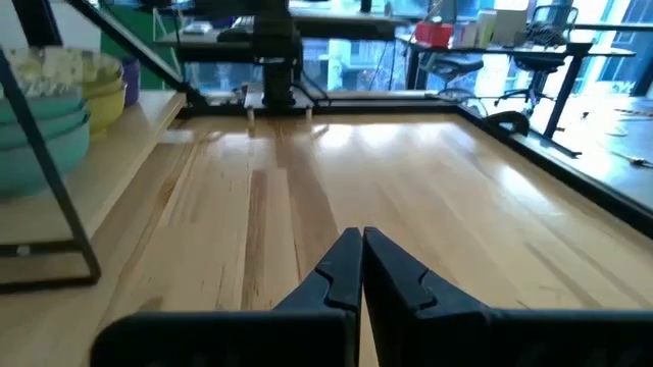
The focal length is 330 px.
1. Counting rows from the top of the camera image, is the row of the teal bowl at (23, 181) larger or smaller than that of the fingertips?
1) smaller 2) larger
1
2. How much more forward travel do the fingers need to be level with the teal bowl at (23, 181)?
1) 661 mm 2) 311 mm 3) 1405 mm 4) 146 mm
4
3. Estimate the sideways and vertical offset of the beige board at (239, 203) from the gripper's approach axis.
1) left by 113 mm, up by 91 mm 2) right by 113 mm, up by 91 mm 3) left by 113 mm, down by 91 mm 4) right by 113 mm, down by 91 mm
3
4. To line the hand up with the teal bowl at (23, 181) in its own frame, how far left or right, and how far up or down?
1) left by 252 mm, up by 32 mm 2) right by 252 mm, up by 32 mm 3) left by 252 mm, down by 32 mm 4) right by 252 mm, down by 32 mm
3
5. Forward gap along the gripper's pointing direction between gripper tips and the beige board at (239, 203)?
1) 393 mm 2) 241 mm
2
